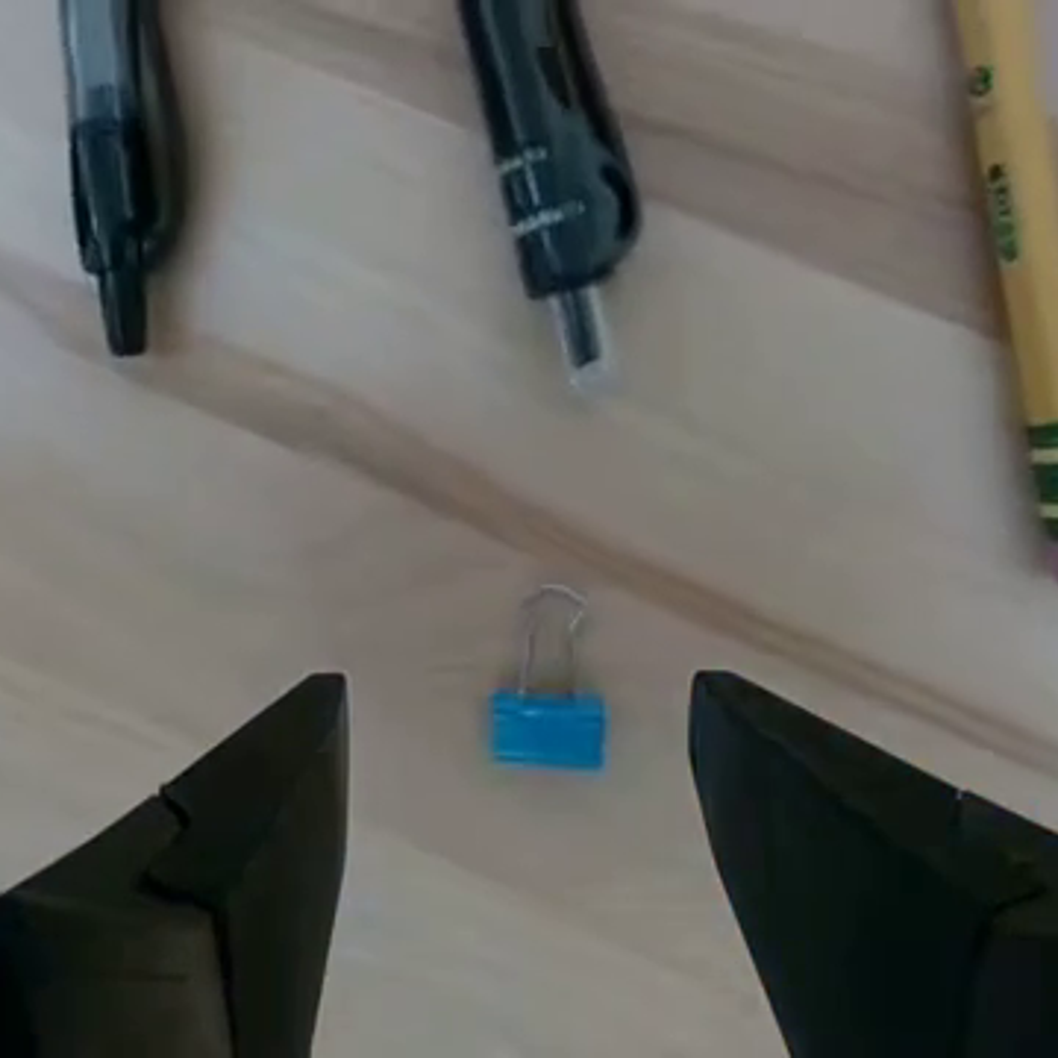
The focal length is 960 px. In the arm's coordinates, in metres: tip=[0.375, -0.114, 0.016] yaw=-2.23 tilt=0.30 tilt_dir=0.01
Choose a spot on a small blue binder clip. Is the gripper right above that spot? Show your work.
Small blue binder clip: at (551, 721)
Where the gripper would land: (540, 660)
Offset right in the image ≈ 0.001 m
Offset up in the image ≈ -0.007 m
Image right, in the arm's axes = (cos(yaw), sin(yaw)) = (cos(-2.23), sin(-2.23)) = (-0.612, -0.790)
Image up, in the arm's axes = (-sin(yaw), cos(yaw)) = (0.790, -0.612)
Move = offset right · image right + offset up · image up = 0.001 · (-0.612, -0.790) + (-0.007) · (0.790, -0.612) = (-0.006, 0.003) m
Goal = tip + move = (0.375, -0.114) + (-0.006, 0.003) = (0.369, -0.111) m
Distance to move = √((-0.006)² + 0.003²) = 0.007 m
Lined up (within 0.02 m)? 0.007 < 0.02, so yes
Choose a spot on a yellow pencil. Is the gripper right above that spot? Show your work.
Yellow pencil: at (1021, 177)
Where the gripper would land: (540, 660)
Offset right in the image ≈ 0.055 m
Offset up in the image ≈ 0.060 m
Image right, in the arm's axes = (cos(yaw), sin(yaw)) = (cos(-2.23), sin(-2.23)) = (-0.612, -0.790)
Image up, in the arm's axes = (-sin(yaw), cos(yaw)) = (0.790, -0.612)
Move = offset right · image right + offset up · image up = 0.055 · (-0.612, -0.790) + 0.060 · (0.790, -0.612) = (0.014, -0.080) m
Goal = tip + move = (0.375, -0.114) + (0.014, -0.080) = (0.389, -0.194) m
Distance to move = √(0.014² + (-0.080)²) = 0.081 m
Lined up (within 0.02 m)? 0.081 ≥ 0.02, so no
